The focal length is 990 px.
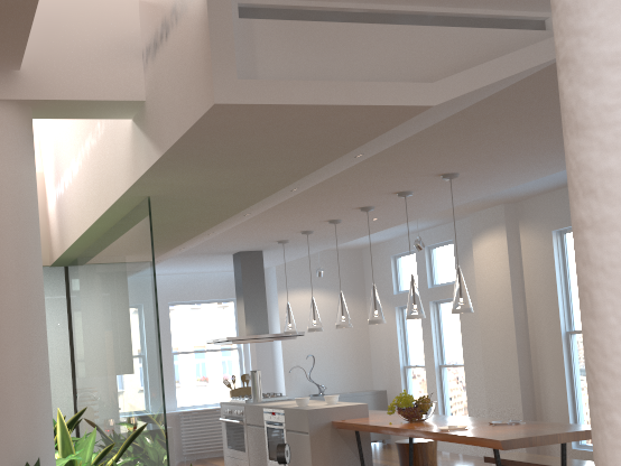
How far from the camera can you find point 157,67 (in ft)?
14.4

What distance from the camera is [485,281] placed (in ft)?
35.1

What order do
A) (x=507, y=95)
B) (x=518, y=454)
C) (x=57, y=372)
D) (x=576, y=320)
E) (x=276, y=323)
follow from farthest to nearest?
1. (x=276, y=323)
2. (x=576, y=320)
3. (x=57, y=372)
4. (x=518, y=454)
5. (x=507, y=95)

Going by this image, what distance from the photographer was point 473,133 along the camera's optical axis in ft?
18.9

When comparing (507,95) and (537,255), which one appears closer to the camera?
(507,95)

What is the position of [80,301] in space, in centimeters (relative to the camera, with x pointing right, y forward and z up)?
(-186, 799, -56)

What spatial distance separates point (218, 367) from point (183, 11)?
1018 centimetres

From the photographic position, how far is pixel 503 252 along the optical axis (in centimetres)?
1036

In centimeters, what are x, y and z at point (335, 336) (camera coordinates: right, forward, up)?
(35, 1369, -144)

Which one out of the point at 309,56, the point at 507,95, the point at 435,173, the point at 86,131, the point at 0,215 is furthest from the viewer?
the point at 435,173

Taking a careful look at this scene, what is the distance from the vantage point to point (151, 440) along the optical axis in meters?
5.57

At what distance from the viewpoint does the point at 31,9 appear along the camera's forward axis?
372 cm

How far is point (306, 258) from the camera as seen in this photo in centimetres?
1369

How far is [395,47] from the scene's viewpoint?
400 cm

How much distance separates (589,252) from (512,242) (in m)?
9.90

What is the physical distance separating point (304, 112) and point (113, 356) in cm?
336

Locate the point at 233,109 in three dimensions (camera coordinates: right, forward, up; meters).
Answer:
(-0.28, 3.66, 0.45)

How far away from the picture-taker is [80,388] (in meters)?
8.24

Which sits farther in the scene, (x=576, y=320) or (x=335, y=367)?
(x=335, y=367)

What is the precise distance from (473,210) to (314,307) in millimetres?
2185

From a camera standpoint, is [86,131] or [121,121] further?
[86,131]

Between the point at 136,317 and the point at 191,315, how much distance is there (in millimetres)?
7922

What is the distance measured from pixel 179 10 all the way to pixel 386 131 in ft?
3.25
